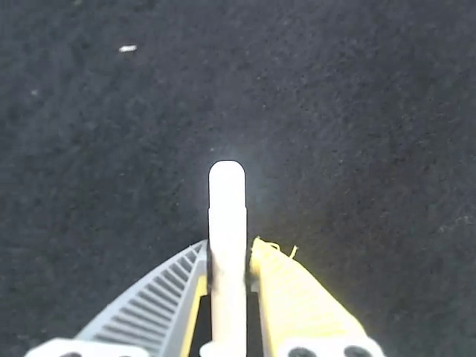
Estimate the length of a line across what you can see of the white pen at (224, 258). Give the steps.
True span ≈ 1.3 cm
Opposite edges: (211, 258), (245, 258)
Span in pixels = 245 - 211 = 34 px
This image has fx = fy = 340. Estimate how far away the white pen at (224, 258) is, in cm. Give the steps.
Depth = focal length × true span / span in pixels = 340 × 1.3 / 34 = 13.0 cm
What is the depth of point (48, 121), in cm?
12.5
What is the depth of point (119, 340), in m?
0.080
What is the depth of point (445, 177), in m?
0.146
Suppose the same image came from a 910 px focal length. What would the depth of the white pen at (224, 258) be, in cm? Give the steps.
Depth = focal length × true span / span in pixels = 910 × 1.3 / 34 = 34.8 cm
